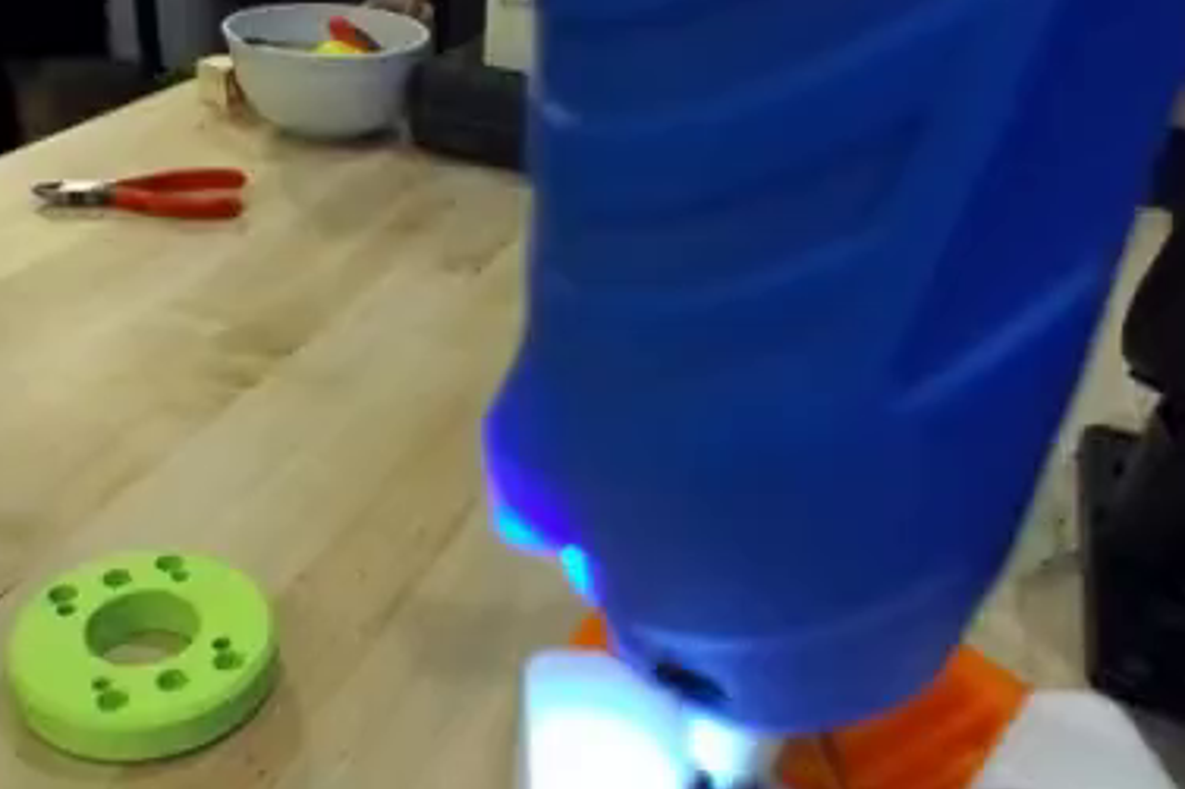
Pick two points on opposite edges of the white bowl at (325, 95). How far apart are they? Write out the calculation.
Physical size: about 12.4 cm
Edges: (237, 70), (410, 70)
Size in the image = 410 - 237 = 173 px
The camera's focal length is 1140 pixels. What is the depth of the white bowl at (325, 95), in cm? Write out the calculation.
Depth = focal length * physical size / size in the image = 1140 * 12.4 / 173 = 81.7 cm
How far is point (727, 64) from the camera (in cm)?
9.5
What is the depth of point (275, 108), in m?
0.832
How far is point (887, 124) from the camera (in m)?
0.093
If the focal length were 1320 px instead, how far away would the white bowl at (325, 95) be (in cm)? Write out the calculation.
Depth = focal length * physical size / size in the image = 1320 * 12.4 / 173 = 94.6 cm
